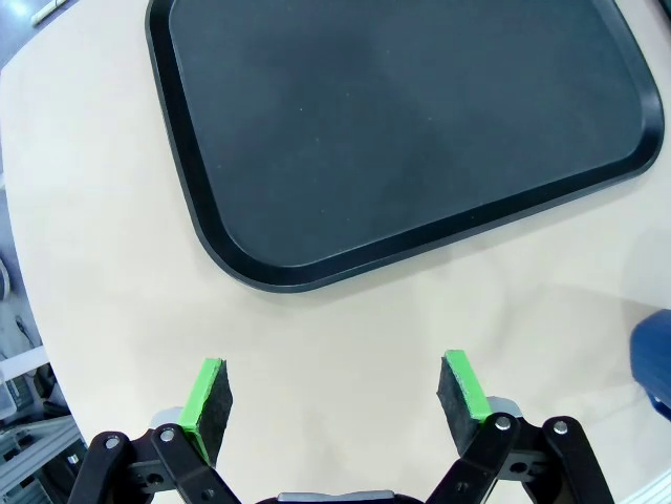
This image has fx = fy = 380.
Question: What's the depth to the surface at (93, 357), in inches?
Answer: 9.6 in.

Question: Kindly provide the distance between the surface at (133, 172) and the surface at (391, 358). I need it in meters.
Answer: 0.212 m.

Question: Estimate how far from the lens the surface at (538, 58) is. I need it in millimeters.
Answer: 206 mm.

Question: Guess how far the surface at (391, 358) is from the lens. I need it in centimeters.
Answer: 23.1 cm.

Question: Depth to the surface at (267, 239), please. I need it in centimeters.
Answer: 22.7 cm.

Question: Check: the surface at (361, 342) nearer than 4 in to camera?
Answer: No.

